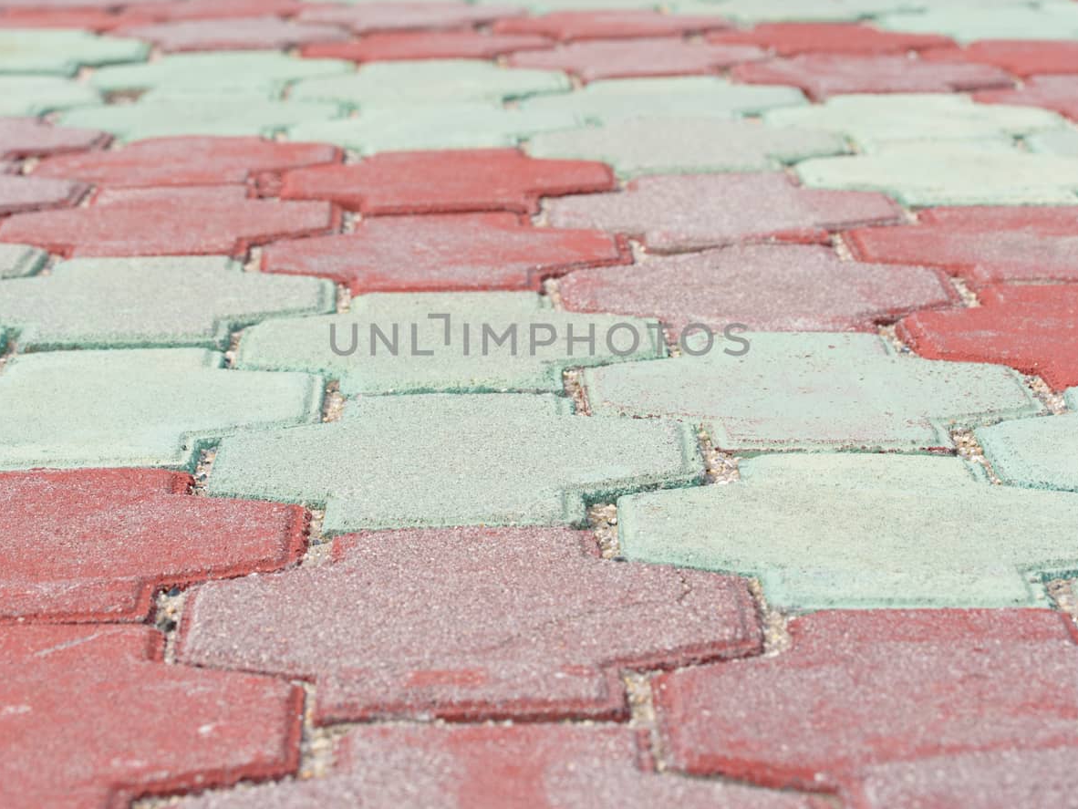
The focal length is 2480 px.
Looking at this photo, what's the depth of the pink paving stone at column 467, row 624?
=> approx. 924 mm
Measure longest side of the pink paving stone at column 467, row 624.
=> approx. 216 mm
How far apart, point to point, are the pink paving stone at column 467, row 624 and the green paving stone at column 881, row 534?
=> approx. 180 mm
